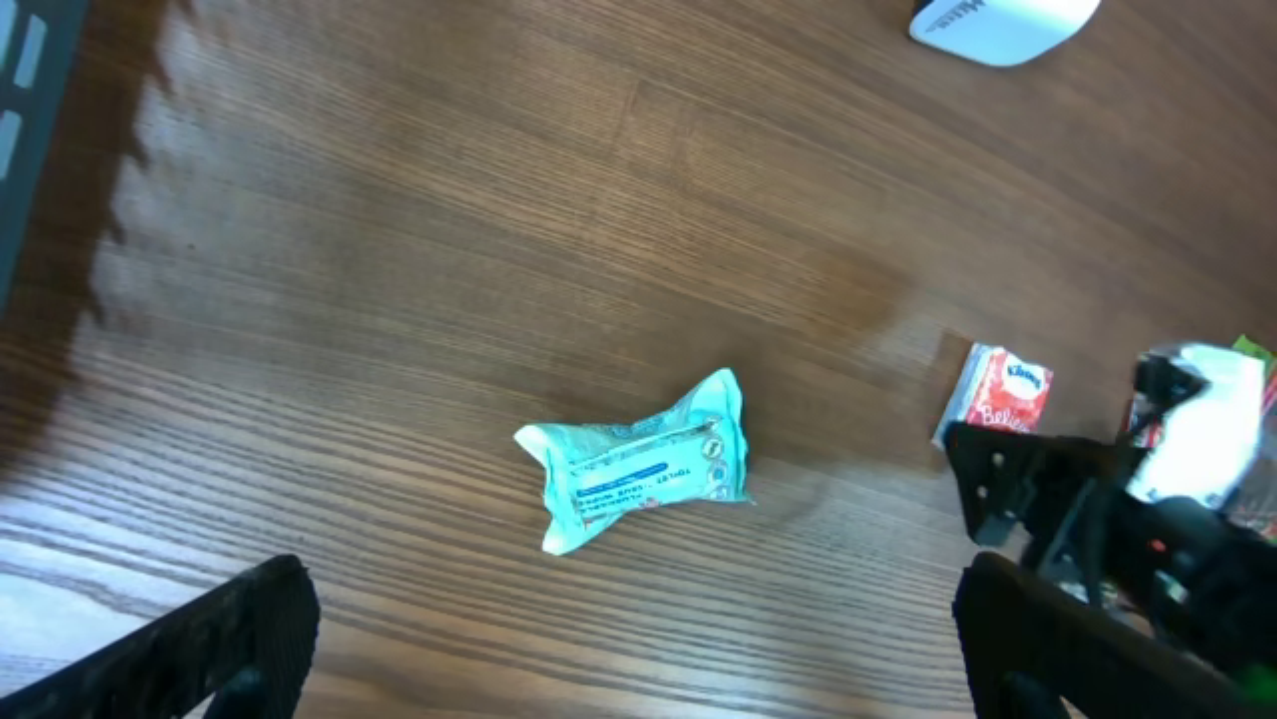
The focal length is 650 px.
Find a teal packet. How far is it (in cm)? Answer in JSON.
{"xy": [663, 460], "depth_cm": 33.6}
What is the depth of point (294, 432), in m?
0.330
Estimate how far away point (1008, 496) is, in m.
0.328
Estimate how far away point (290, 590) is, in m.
0.089
